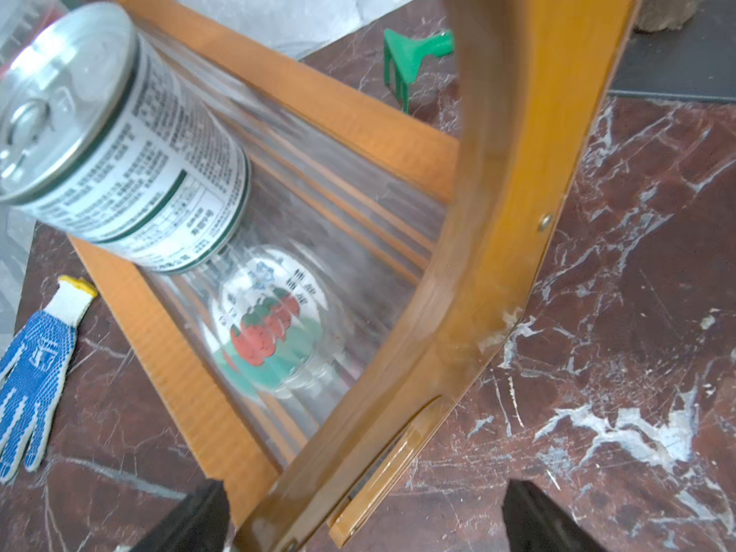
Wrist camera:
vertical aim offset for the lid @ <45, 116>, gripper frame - Up 8.9 centimeters.
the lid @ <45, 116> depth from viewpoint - 10.9 centimeters.
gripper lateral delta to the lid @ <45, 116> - Left 10.5 centimeters.
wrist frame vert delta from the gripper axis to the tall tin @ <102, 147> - Up 8.1 centimeters.
